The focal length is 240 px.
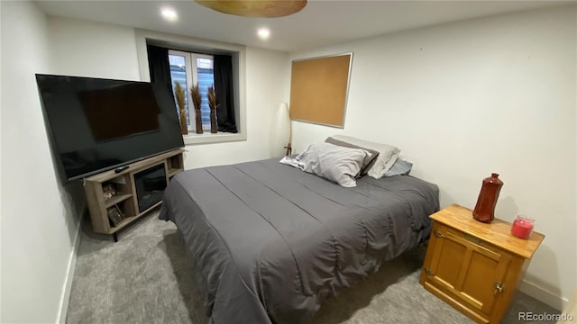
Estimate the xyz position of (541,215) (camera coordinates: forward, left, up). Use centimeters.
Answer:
(172, -185, -39)

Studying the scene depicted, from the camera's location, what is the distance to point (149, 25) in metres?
2.52

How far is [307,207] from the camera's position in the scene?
1.60m

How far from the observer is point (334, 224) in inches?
56.7

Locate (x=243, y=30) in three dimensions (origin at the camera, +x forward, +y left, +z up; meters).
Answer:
(2.56, 0.49, 1.44)

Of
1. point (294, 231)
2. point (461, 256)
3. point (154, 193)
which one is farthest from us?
point (154, 193)

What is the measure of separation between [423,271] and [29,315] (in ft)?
7.82

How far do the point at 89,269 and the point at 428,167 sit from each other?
3.11 m

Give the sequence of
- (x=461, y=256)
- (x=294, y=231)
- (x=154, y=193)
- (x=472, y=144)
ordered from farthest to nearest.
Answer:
(x=154, y=193) → (x=472, y=144) → (x=461, y=256) → (x=294, y=231)

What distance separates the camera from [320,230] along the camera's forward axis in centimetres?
137

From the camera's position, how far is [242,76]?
3.45 m

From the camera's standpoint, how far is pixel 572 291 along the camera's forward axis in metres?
1.64

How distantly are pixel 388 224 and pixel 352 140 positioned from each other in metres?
1.22

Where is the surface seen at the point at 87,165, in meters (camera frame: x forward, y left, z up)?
(2.06, 1.75, -0.03)

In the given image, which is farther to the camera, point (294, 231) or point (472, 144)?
point (472, 144)

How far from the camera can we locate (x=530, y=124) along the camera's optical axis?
170cm

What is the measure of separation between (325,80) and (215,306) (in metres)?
2.87

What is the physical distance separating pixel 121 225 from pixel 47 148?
88cm

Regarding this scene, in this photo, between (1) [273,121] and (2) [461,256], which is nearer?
(2) [461,256]

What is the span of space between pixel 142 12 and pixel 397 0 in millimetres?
2107

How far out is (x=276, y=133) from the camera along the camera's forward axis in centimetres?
379

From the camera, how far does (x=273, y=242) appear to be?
1220 mm

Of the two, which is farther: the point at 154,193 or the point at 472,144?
the point at 154,193
